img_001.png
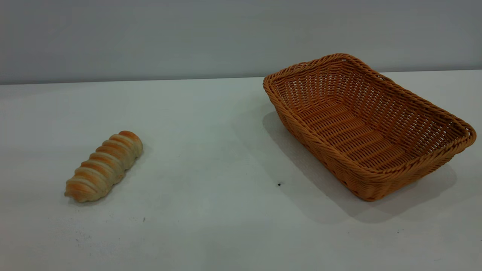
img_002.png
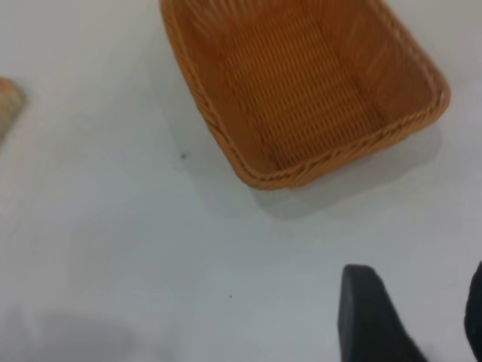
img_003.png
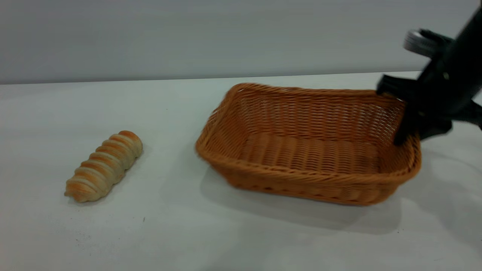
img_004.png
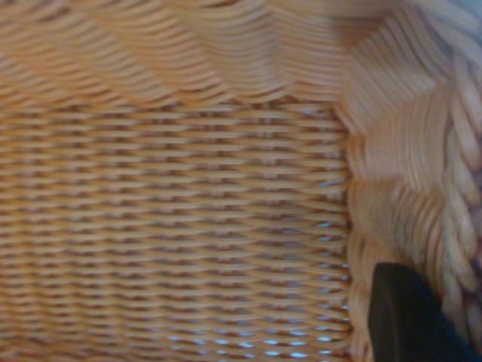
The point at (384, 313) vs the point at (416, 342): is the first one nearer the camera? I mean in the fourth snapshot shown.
no

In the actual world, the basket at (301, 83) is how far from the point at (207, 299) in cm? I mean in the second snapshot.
Approximately 25.2 cm.

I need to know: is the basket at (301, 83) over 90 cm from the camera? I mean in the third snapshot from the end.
no

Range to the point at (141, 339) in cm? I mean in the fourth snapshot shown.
22.0 cm from the camera.

